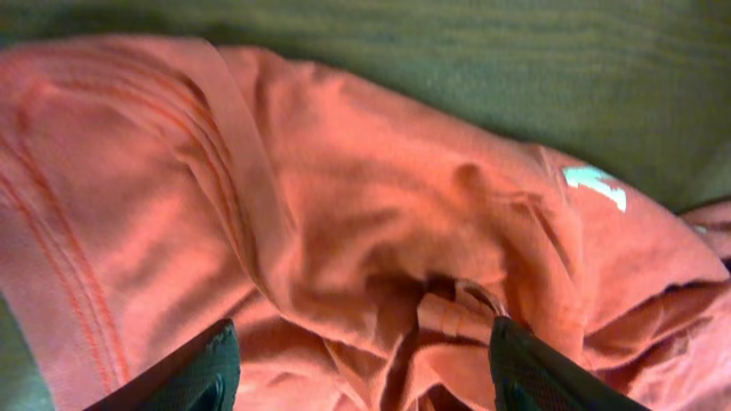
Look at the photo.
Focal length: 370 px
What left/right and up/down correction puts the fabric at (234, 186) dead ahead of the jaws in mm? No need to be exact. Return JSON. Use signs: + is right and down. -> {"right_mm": -39, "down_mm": -28}
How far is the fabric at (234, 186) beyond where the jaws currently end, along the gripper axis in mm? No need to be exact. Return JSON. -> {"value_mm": 32}
